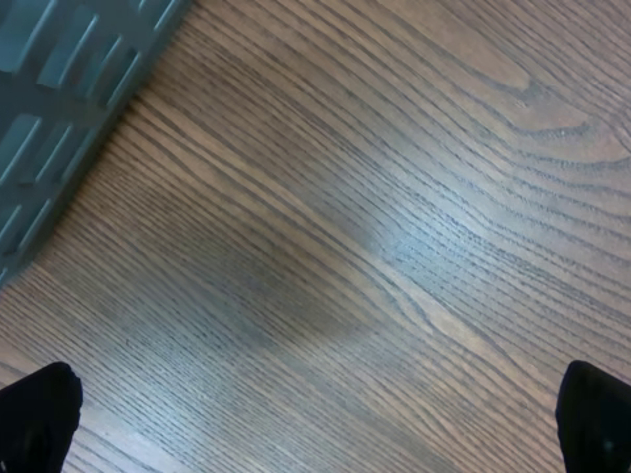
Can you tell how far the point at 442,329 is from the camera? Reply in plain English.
It's about 0.235 m away.
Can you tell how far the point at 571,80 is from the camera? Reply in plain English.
About 0.223 m from the camera.
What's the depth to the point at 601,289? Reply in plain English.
Roughly 0.234 m from the viewpoint.
